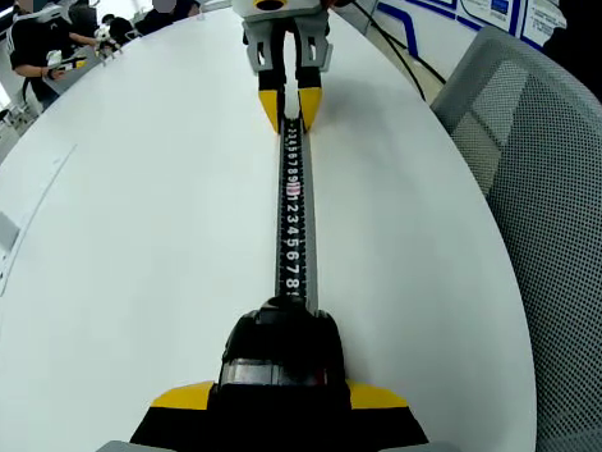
Tell me how far into the scene the black tape measure case at <280, 391> sits, measured from the camera.

7.5 cm

At what distance from the camera does pixel <102, 347> appear?

15.6 cm

Work out which of pixel <368, 202> and pixel <257, 121> is closer to the camera.

pixel <368, 202>

